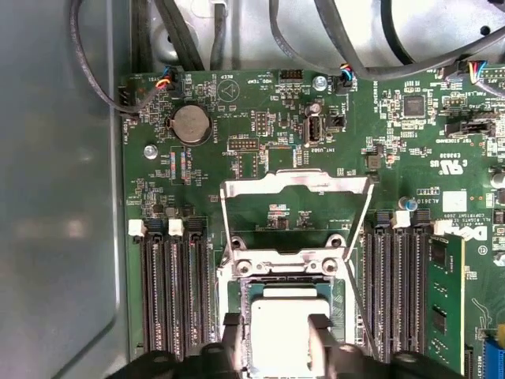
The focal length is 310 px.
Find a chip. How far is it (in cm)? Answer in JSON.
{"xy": [413, 103], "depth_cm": 17.0}
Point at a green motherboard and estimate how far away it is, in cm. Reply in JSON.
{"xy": [424, 134], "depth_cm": 17.1}
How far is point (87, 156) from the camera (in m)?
0.145
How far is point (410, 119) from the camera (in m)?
0.171
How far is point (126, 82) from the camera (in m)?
0.173
